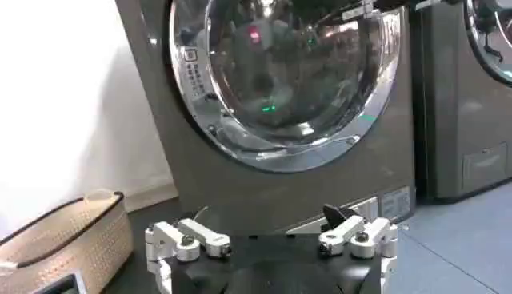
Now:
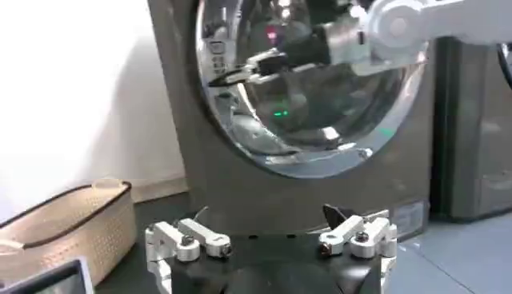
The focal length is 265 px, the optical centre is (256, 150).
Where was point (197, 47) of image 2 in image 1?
[172, 55]
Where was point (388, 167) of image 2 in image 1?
[372, 155]
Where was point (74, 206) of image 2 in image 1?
[66, 221]
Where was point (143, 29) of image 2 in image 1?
[122, 38]
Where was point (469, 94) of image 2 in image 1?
[444, 78]
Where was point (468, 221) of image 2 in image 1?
[453, 201]
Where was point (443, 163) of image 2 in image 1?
[426, 146]
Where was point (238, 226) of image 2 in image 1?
[230, 226]
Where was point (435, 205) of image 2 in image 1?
[421, 188]
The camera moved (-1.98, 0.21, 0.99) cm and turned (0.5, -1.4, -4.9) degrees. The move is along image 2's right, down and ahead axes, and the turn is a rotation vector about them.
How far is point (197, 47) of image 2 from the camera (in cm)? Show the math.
In image 1: (172, 55)
Lens distortion: small
With the camera's turn undone = (172, 55) rotated by (-0.5, 1.4, 4.9) degrees = (188, 52)
Shift in x = 188 − 197 = -9 px, too small to triangulate
Depth ≈ 48.6 cm
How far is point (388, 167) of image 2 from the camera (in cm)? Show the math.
In image 1: (372, 155)
Lens distortion: small
With the camera's turn undone = (372, 155) rotated by (-0.5, 1.4, 4.9) degrees = (379, 168)
Shift in x = 379 − 388 = -9 px, too small to triangulate
Depth ≈ 71.3 cm
